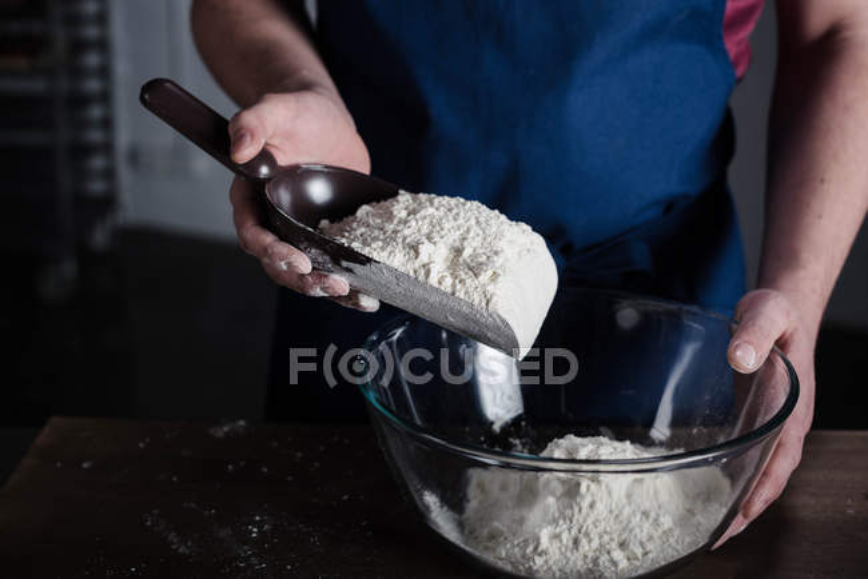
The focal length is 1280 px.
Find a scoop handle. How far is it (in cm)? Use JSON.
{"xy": [202, 127], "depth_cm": 86.8}
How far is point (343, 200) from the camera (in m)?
0.91
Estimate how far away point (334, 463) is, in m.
0.92
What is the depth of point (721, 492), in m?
0.76
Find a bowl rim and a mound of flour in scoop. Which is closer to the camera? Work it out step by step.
Bowl rim: at (593, 464), depth ≈ 70.1 cm
Mound of flour in scoop: at (458, 252), depth ≈ 81.1 cm
Compare the depths: 70.1 < 81.1
Closer: bowl rim
